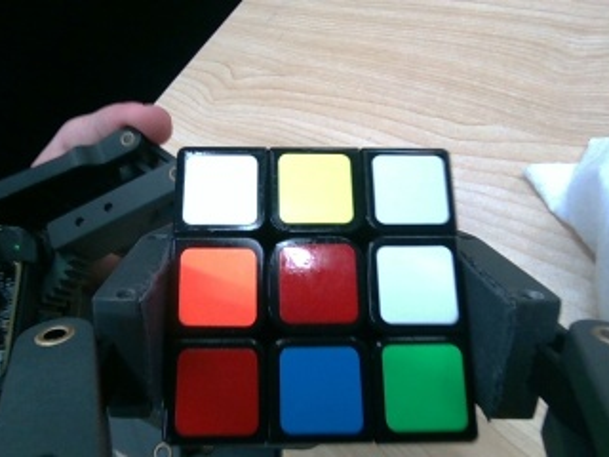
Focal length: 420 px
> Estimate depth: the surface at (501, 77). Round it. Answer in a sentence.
From the lens, the surface at (501, 77) is about 22 cm away.
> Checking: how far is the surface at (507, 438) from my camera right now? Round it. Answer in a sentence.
The depth at the surface at (507, 438) is 15 cm.
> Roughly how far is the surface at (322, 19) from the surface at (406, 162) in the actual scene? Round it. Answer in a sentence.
The distance from the surface at (322, 19) to the surface at (406, 162) is 29 cm.
